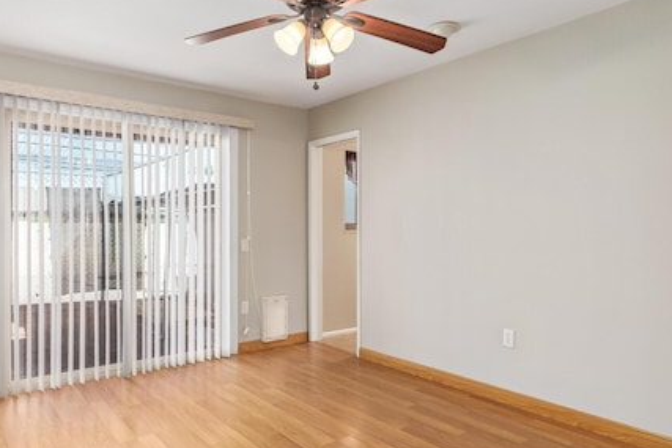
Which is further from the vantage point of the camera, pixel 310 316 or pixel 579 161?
pixel 310 316

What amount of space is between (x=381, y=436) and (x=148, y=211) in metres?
2.69

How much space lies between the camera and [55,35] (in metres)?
3.34

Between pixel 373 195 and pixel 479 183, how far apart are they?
1.17 meters

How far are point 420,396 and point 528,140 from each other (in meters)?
1.98

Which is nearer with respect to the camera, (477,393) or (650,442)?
(650,442)

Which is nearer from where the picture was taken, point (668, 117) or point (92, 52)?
point (668, 117)

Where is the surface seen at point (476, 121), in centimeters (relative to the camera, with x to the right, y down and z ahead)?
(105, -77, 368)

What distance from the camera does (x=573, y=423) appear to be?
3.03 m

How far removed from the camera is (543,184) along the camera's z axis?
3242mm

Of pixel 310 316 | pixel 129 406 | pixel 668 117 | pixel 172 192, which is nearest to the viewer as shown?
pixel 668 117

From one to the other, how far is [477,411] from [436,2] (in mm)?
2624

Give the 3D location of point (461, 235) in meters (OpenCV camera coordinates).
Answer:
(0.97, 0.08, 3.77)

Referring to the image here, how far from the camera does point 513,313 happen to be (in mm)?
3408

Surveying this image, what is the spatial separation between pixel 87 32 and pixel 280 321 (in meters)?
3.11

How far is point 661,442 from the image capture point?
2.63m

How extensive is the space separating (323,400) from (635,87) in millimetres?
2827

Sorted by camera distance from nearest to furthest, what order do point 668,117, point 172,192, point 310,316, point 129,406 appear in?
point 668,117 → point 129,406 → point 172,192 → point 310,316

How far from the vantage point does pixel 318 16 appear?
2243mm

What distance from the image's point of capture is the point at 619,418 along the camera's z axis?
2827 mm

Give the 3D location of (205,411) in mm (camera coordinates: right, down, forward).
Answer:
(-870, 1252, 3318)

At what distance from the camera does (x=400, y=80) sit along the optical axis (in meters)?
4.28

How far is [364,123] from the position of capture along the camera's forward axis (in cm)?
467
